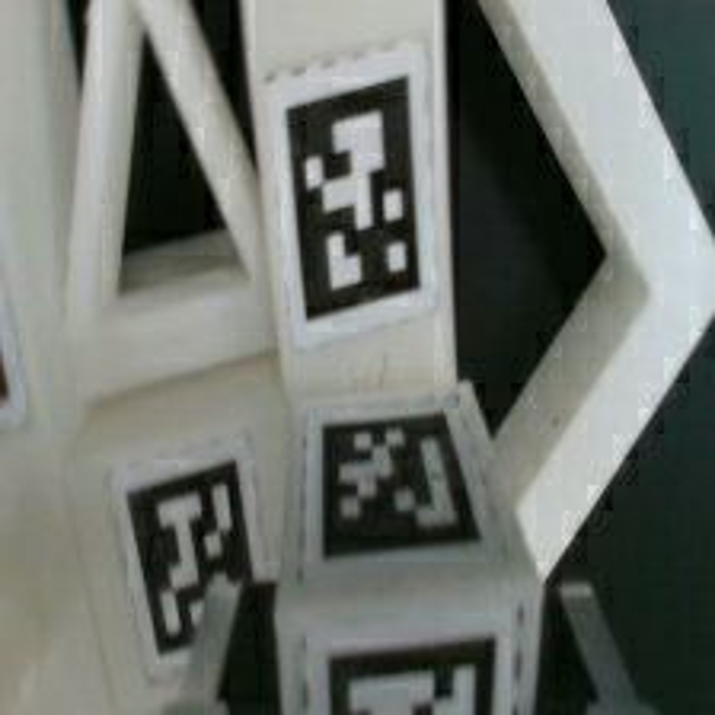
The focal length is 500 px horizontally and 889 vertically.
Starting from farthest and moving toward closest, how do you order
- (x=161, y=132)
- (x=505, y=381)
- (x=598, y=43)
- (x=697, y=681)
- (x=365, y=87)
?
(x=697, y=681), (x=505, y=381), (x=161, y=132), (x=598, y=43), (x=365, y=87)

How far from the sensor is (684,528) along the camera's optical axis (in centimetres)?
21.1

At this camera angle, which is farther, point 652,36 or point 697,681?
point 697,681

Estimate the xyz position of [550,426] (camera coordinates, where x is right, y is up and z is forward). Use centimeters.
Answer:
(6.5, -1.4, 17.5)

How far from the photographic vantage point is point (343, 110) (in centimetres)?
11.2

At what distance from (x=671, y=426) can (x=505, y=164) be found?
3.69 inches

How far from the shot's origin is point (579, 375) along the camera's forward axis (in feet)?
0.57

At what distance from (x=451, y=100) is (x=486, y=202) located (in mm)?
24

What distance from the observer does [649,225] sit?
15.6 cm

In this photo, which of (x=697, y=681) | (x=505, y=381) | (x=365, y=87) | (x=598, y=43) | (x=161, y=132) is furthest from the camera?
(x=697, y=681)

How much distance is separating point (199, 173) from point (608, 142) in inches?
5.15

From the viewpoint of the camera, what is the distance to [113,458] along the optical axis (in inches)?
4.71

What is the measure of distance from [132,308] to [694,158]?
18.9 centimetres

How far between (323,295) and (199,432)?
0.04m

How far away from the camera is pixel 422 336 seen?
0.12 metres

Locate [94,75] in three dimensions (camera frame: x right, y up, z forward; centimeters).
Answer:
(-6.4, 3.7, 12.0)

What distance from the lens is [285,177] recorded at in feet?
0.37

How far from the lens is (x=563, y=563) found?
21.1cm

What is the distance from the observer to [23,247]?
11.5 centimetres

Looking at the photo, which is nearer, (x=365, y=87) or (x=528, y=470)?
(x=365, y=87)

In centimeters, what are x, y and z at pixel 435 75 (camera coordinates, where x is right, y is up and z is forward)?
(1.6, 3.5, 11.3)

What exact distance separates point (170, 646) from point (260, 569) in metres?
0.03

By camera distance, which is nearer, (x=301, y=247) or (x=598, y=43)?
(x=301, y=247)
